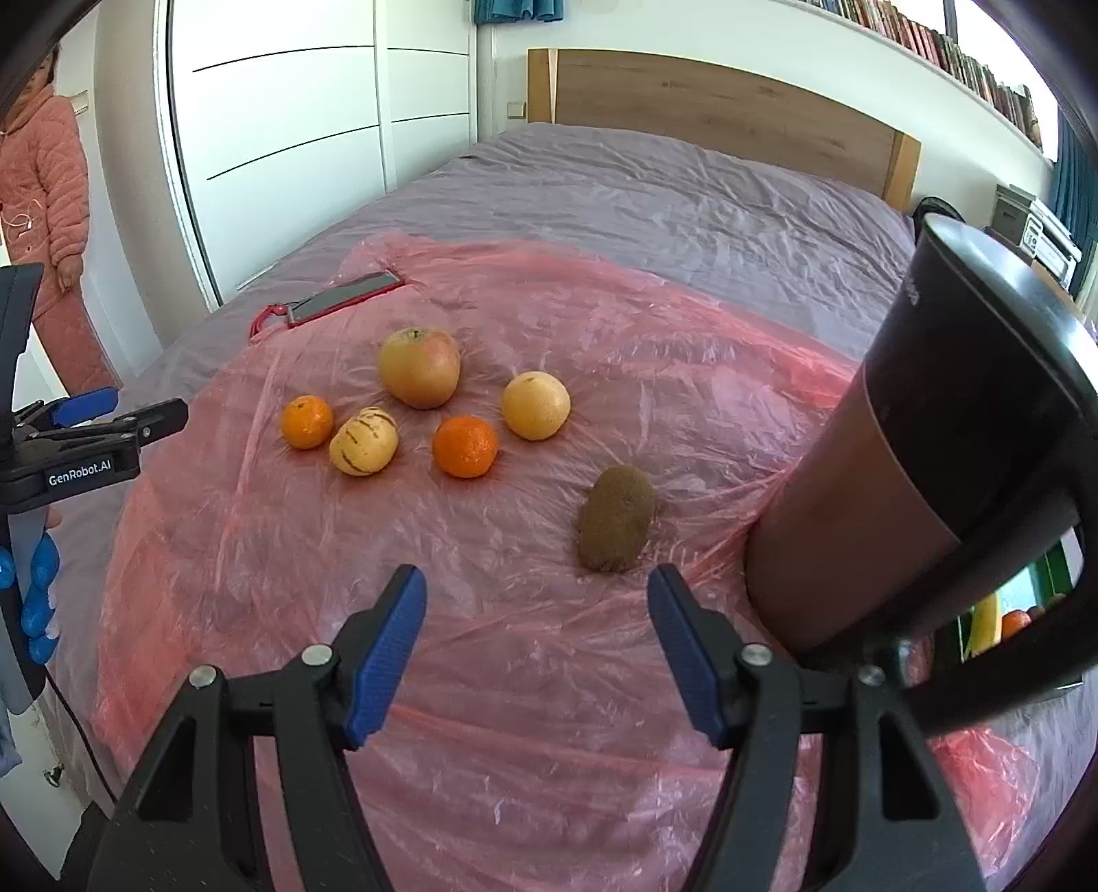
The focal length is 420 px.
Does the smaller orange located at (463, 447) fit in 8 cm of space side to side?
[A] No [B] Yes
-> [B]
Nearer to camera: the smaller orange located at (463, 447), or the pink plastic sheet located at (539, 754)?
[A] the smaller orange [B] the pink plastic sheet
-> [B]
